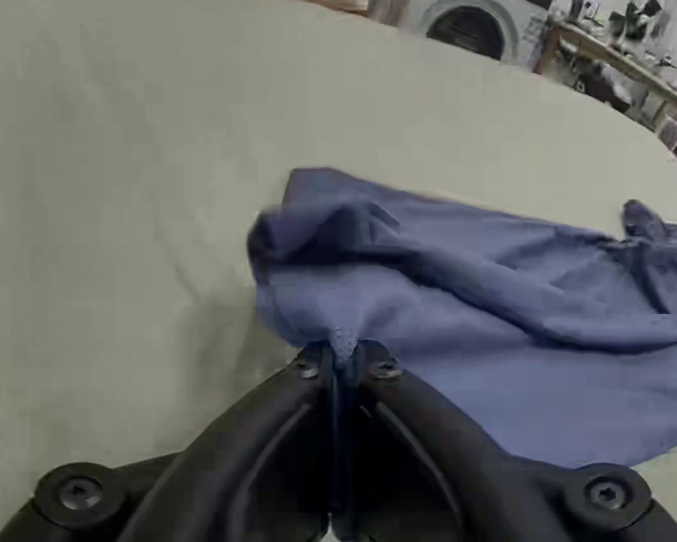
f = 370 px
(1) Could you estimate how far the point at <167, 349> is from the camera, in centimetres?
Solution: 20.2
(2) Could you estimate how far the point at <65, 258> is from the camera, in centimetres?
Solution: 20.6
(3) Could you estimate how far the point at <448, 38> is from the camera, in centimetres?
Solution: 125.9
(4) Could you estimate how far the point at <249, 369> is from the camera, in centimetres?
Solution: 21.0
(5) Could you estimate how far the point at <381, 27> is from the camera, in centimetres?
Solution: 76.0
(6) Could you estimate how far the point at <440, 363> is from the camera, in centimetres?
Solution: 18.6
